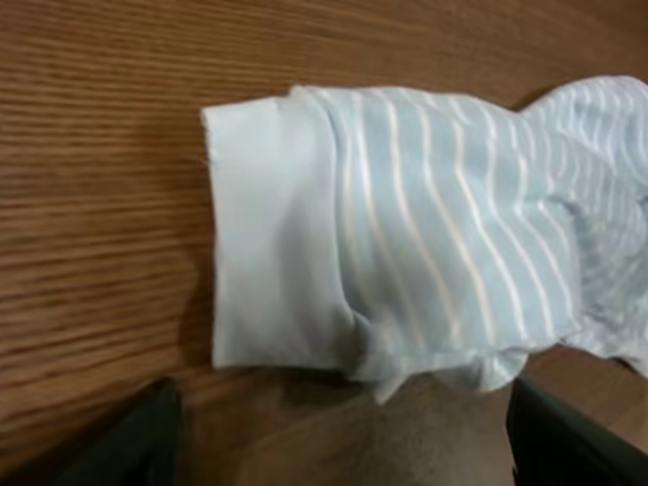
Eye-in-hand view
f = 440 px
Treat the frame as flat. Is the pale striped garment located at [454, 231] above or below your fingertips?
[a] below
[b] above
b

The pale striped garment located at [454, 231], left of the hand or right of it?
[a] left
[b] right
b

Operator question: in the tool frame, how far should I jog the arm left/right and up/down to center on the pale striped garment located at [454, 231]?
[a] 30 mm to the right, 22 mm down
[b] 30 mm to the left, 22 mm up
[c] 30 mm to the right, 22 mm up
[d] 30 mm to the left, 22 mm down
c

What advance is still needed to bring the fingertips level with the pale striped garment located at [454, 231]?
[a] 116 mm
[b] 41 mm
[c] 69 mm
b

